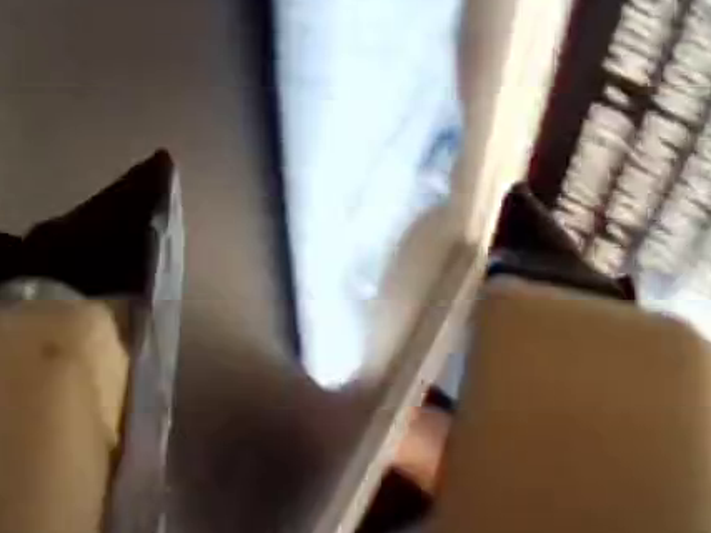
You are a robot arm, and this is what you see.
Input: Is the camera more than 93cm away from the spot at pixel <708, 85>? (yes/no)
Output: no
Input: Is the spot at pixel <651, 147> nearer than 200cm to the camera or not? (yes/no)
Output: yes
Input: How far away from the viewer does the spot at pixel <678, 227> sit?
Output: Around 80.2cm.
